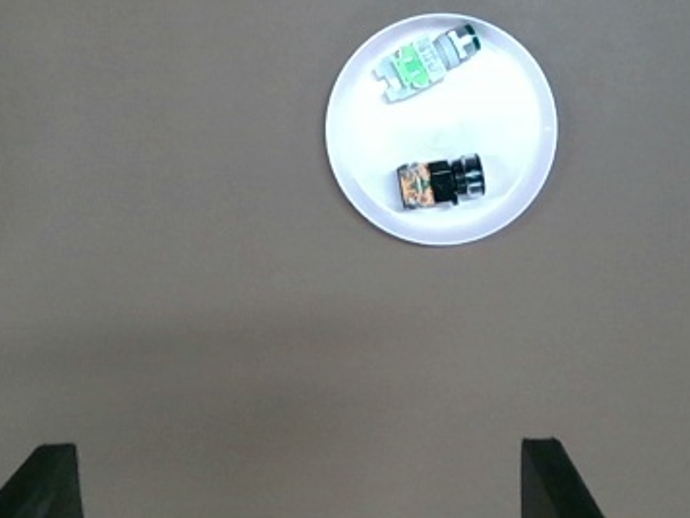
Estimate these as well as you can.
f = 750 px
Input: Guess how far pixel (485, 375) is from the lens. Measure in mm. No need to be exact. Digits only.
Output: 634
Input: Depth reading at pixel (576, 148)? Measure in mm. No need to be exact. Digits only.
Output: 607
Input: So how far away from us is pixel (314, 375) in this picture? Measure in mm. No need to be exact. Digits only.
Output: 637
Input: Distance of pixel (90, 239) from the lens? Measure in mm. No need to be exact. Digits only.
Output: 627
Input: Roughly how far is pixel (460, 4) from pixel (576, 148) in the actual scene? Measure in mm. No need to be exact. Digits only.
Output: 151
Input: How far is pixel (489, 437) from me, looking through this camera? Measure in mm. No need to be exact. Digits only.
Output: 640
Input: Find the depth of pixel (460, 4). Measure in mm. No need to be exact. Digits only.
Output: 594
